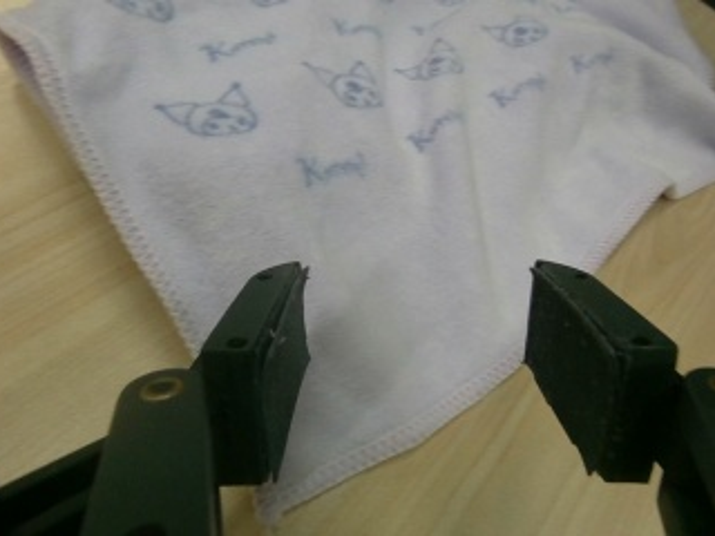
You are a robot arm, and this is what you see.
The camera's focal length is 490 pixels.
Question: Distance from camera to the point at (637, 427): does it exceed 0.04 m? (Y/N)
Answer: Y.

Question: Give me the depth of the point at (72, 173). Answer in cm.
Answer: Approx. 15.2 cm.

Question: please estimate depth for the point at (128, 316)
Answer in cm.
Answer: Approx. 13.4 cm.

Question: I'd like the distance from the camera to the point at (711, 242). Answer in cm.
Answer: Approx. 22.6 cm.

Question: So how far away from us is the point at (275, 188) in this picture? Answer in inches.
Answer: Approx. 6.2 in.

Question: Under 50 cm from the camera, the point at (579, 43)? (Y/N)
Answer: Y.

